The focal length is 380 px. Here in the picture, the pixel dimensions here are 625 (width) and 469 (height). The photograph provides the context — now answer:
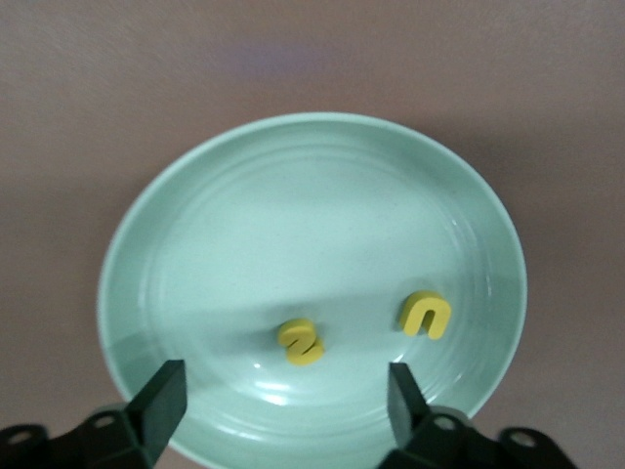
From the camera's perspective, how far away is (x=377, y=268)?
193 mm

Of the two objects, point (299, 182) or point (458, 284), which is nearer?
point (299, 182)

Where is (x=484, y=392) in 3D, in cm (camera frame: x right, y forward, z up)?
(8.9, 19.7, -8.2)

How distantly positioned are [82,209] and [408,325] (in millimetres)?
171

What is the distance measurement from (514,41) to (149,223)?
0.177 m

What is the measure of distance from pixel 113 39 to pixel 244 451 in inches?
8.53

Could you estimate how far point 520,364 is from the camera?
0.739 feet

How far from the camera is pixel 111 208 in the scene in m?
0.178

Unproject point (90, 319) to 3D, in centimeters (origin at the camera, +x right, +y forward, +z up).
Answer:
(-11.8, 19.8, -4.4)

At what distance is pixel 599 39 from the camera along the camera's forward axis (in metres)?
0.166

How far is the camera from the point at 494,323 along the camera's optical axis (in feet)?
0.634

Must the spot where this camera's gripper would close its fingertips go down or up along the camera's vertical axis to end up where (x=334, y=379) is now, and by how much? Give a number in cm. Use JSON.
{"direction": "down", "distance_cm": 2.2}

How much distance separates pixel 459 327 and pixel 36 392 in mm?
238

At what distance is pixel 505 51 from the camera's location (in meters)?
0.165

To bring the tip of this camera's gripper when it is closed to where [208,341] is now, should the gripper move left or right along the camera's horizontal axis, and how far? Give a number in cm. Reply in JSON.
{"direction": "left", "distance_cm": 4.5}

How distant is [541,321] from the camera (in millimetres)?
215

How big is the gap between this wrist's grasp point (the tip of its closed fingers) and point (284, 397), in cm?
6.2

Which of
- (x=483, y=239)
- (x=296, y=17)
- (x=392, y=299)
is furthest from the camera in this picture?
(x=392, y=299)

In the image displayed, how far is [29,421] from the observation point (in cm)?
21.8

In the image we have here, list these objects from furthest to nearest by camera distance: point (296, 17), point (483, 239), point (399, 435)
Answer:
point (483, 239) → point (296, 17) → point (399, 435)

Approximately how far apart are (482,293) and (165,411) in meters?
0.155

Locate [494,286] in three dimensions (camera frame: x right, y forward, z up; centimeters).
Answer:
(9.0, 18.8, -2.5)

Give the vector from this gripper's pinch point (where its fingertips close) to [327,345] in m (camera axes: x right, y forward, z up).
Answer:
(0.018, 0.043, 0.000)

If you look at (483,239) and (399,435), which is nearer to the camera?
(399,435)

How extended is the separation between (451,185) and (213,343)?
143mm

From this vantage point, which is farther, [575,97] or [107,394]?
[107,394]

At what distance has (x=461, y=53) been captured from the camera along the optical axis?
16.4 cm
